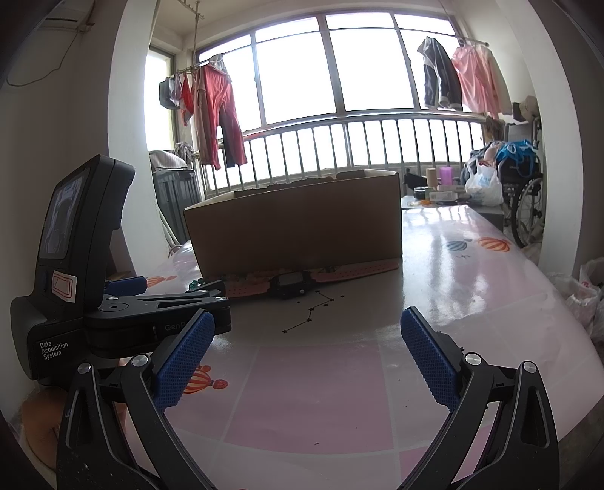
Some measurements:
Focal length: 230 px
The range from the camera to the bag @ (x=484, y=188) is 0.72 m.
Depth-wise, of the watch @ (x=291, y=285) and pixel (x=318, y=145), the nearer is the watch @ (x=291, y=285).
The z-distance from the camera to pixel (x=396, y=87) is 1.70 m.
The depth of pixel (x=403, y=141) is 1.76 m.
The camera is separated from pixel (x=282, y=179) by 2.16 m.
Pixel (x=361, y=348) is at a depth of 0.17 m.
